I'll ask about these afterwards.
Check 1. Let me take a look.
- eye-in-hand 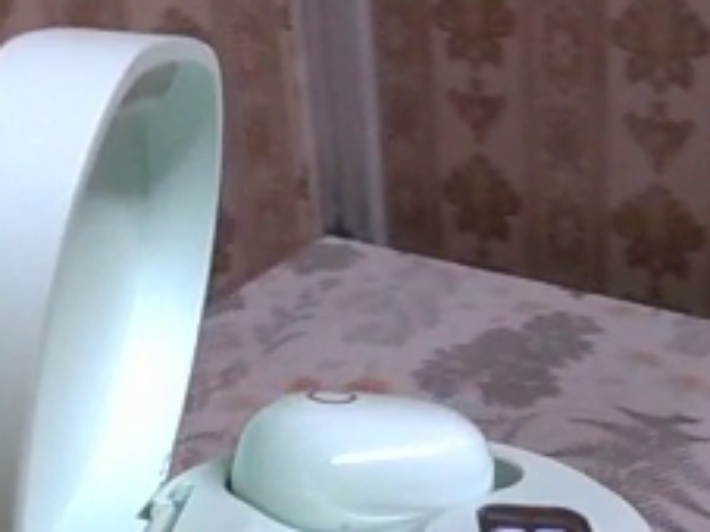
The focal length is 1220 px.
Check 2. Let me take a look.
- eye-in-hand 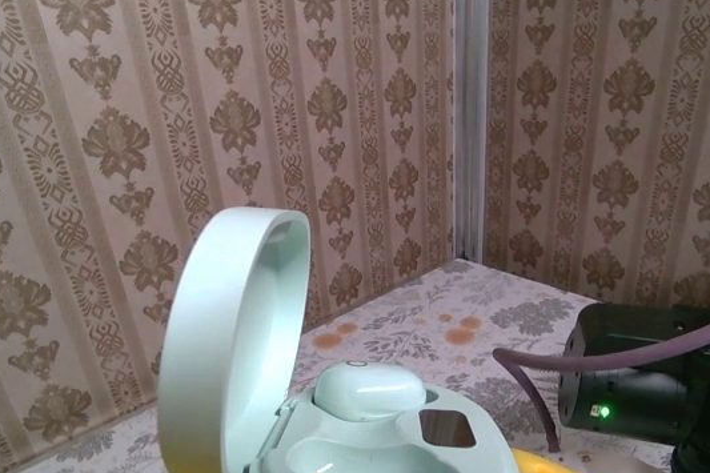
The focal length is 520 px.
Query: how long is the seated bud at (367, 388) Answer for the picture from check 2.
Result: About 2.0 cm, I think.
